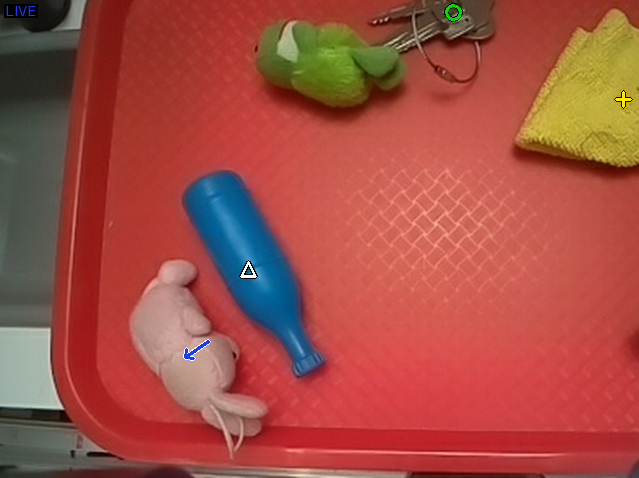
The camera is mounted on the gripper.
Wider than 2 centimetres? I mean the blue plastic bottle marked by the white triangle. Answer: Yes.
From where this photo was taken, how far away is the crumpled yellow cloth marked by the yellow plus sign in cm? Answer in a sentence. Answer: The estimated depth of the crumpled yellow cloth marked by the yellow plus sign from the camera is 27.5 centimetres.
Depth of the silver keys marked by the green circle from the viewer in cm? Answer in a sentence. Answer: The silver keys marked by the green circle lies at roughly 29.8 centimetres from the camera.
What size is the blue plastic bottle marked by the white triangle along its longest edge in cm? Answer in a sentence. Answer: The longest visible dimension of the blue plastic bottle marked by the white triangle is 11.2 centimetres.
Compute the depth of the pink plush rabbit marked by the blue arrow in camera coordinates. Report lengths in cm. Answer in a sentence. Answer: Looking through the camera, the pink plush rabbit marked by the blue arrow is about 26.5 centimetres away.
